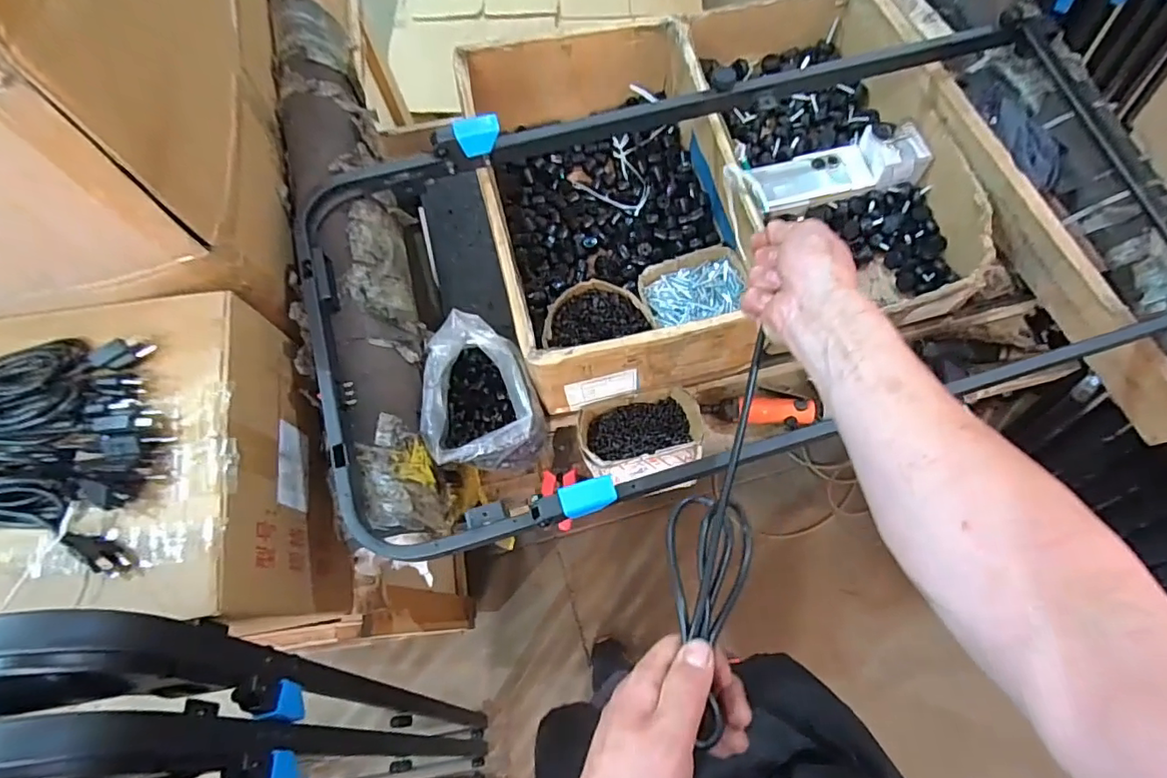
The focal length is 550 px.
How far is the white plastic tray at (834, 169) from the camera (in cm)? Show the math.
Endpoints: (749, 191), (928, 147)
True size ≈ 29.1 cm
Size in pixels = √((928 - 749)² + (191 - 147)²) = 184 px
Distance from the camera = focal length × true size / size in pixels = 550 × 29.1 / 184 = 87.0 cm
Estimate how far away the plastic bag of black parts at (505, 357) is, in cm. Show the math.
Endpoints: (481, 317), (482, 469)
True size ≈ 20.9 cm
Size in pixels = √((482 - 481)² + (469 - 317)²) = 152 px
Distance from the camera = focal length × true size / size in pixels = 550 × 20.9 / 152 = 75.6 cm
